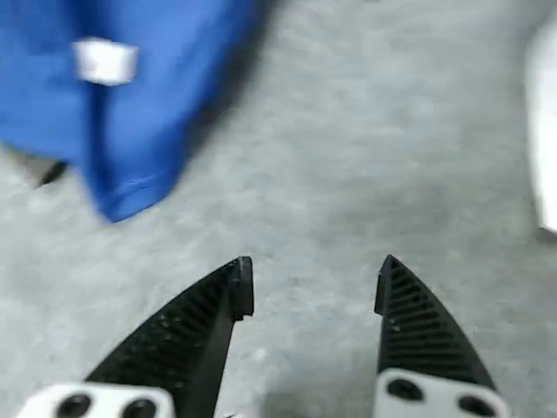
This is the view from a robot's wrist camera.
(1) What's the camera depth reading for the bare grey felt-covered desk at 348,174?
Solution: 196 mm
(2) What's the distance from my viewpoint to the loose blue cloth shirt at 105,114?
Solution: 203 mm
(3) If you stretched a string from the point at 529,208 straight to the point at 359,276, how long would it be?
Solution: 88 mm
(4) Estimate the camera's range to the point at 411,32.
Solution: 186 mm
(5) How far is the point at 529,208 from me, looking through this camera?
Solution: 192 mm
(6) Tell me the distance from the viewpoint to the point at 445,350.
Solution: 87 mm
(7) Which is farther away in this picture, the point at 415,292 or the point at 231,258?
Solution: the point at 231,258
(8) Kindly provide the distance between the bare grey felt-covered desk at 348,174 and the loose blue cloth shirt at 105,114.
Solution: 127 mm
